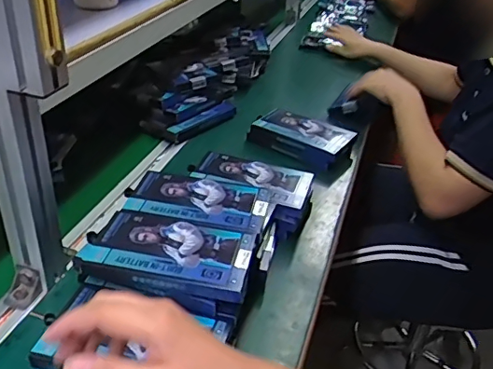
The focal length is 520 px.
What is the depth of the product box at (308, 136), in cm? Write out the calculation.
Opposite edges: (251, 123), (347, 156)
Physical size ≈ 18.1 cm
Size in pixels = √((347 - 251)² + (156 - 123)²) = 102 px
Distance from the camera = focal length × physical size / size in pixels = 520 × 18.1 / 102 = 92.3 cm
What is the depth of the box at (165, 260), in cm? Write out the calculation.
Opposite edges: (77, 252), (247, 280)
Physical size ≈ 18.4 cm
Size in pixels = √((247 - 77)² + (280 - 252)²) = 172 px
Distance from the camera = focal length × physical size / size in pixels = 520 × 18.4 / 172 = 55.6 cm
